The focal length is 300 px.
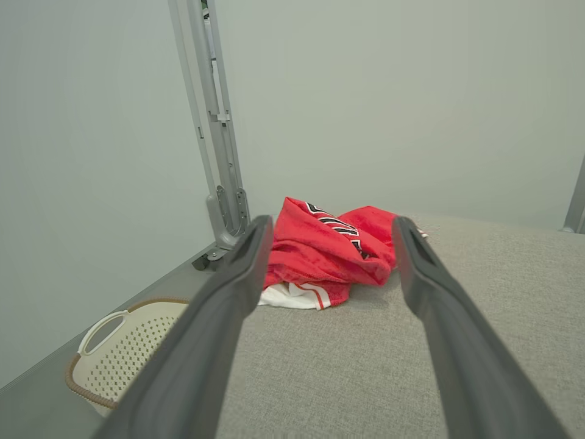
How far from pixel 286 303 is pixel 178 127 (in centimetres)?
71.2

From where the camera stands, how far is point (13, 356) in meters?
0.644

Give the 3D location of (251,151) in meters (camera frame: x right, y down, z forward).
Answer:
(-0.131, -0.227, 1.004)

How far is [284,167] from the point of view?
0.968 metres

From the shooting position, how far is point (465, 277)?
335 millimetres

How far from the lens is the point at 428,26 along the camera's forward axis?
62.1 cm

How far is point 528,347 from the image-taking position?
0.804 feet

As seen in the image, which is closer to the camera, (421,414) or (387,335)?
(421,414)

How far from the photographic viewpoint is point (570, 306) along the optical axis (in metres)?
0.273

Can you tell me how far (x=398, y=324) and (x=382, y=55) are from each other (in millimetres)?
655

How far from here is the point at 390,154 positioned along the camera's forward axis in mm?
783

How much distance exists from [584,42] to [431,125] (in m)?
0.326

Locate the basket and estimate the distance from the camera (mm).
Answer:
(128, 353), 695 mm

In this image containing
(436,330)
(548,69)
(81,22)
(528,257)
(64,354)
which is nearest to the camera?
(436,330)

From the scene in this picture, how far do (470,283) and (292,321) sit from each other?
0.678 feet

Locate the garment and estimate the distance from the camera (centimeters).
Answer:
[329, 252], 32.3 centimeters

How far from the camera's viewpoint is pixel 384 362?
0.860 feet

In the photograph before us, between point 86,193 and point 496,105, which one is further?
point 86,193

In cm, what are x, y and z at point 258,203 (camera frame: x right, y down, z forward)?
(-11.9, -5.7, 109.1)
